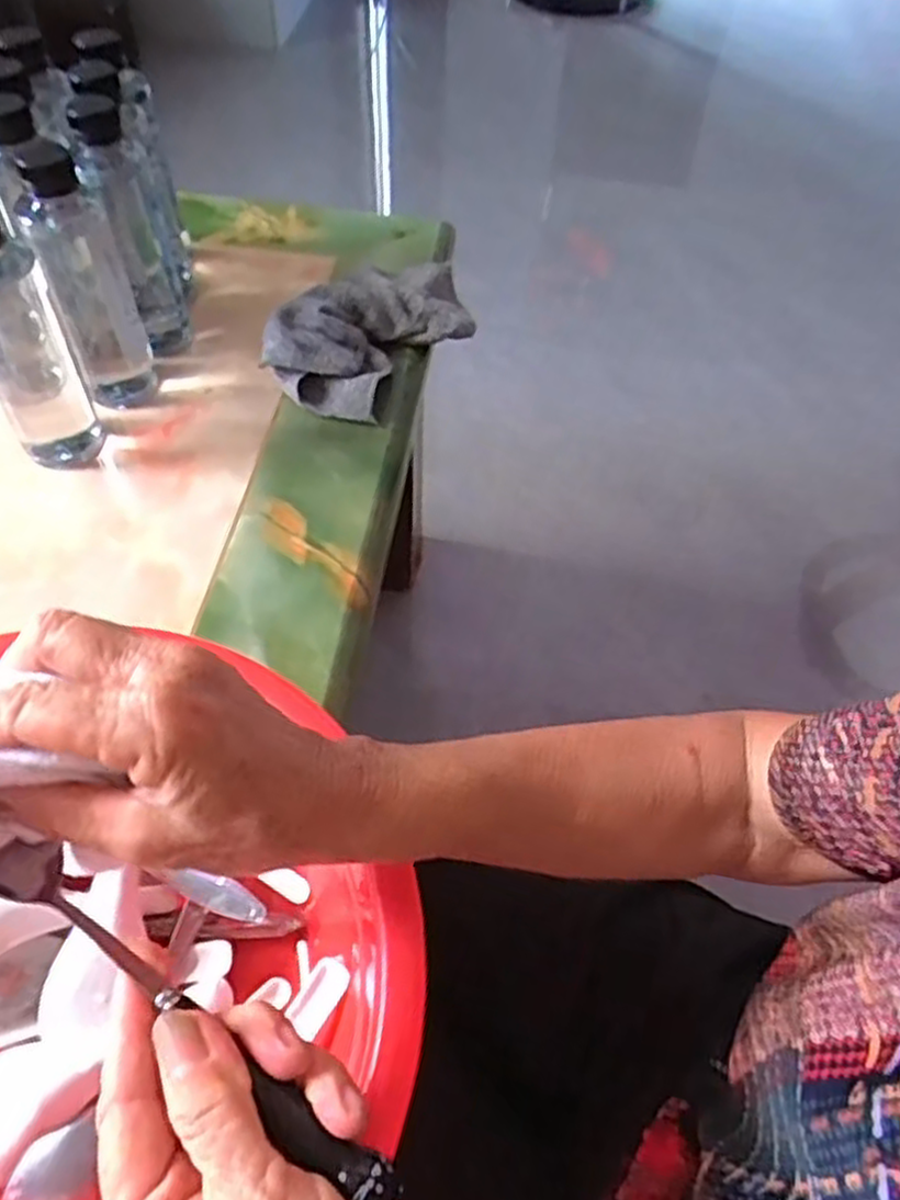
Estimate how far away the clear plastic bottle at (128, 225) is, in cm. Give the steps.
Endpoints: (80, 94), (173, 356)
Actual span ≈ 20.3 cm
Span in pixels = sqrt((173 - 80)^2 + (356 - 94)^2) = 278 px
Focal length ≈ 810 px
Depth = focal length * actual span / span in pixels = 810 * 20.3 / 278 = 59.1 cm
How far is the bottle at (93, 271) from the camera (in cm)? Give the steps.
Endpoints: (28, 143), (144, 404)
Actual span ≈ 19.6 cm
Span in pixels = sqrt((144 - 28)^2 + (404 - 143)^2) = 286 px
Depth = focal length * actual span / span in pixels = 810 * 19.6 / 286 = 55.5 cm
